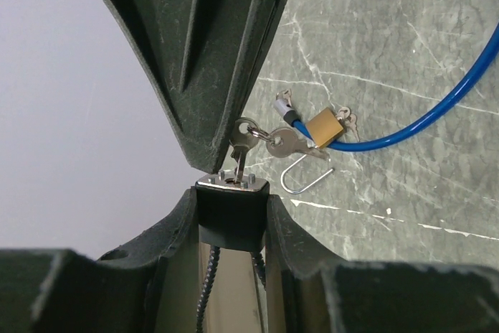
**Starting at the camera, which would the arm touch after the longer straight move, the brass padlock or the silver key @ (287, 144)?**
The brass padlock.

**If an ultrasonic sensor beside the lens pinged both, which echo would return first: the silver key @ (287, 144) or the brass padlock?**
The silver key.

